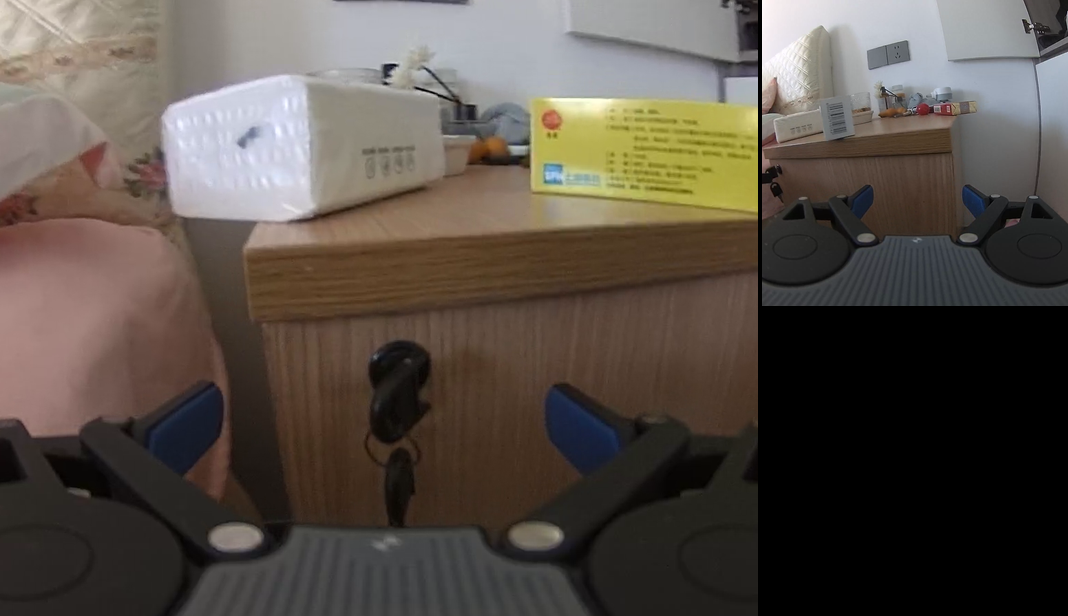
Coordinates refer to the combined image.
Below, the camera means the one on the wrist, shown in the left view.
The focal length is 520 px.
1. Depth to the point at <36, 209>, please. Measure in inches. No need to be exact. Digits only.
16
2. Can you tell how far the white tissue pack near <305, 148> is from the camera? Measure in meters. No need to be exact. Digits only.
0.18
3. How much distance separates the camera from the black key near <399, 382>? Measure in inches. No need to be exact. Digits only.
6
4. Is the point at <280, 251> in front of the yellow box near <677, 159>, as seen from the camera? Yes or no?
Yes.
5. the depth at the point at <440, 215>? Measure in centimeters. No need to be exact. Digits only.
20
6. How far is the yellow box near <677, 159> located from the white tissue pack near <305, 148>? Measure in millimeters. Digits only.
178
